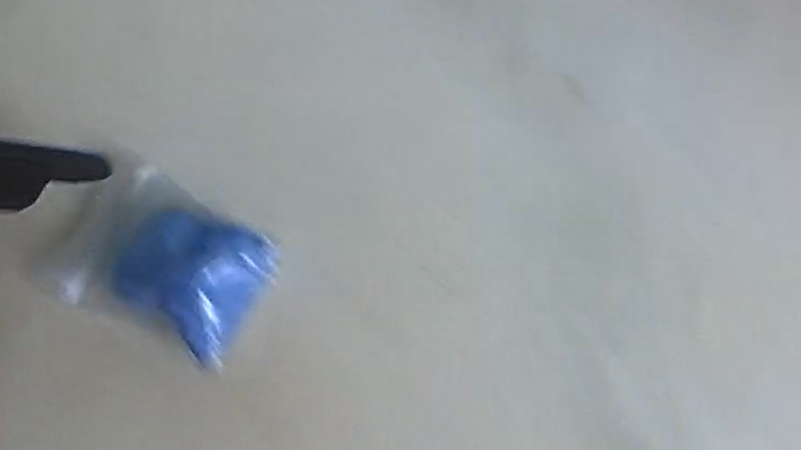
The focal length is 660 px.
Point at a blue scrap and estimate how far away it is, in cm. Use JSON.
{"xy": [191, 271], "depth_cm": 17.8}
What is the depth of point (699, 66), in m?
0.19
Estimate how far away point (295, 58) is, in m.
0.22
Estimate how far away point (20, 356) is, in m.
0.21
